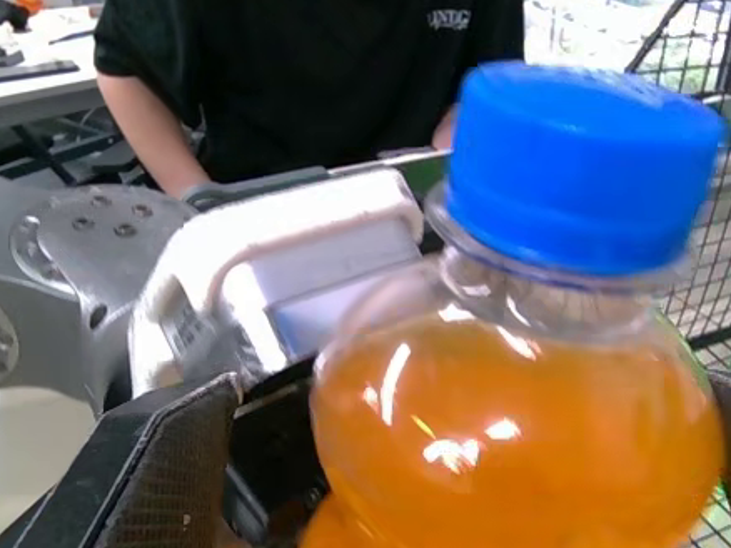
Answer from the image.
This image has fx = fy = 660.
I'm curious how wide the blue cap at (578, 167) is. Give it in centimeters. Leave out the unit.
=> 2.7
